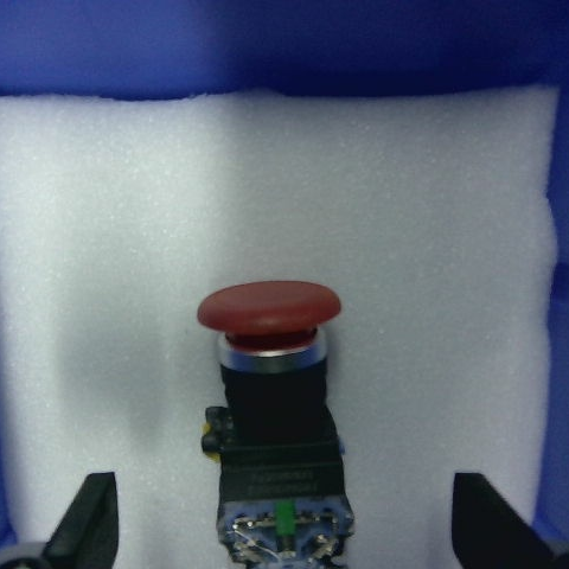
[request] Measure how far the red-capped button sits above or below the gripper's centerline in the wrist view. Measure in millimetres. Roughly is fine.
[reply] 54 millimeters up
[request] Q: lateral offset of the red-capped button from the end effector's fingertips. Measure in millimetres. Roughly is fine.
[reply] 4 millimeters to the left
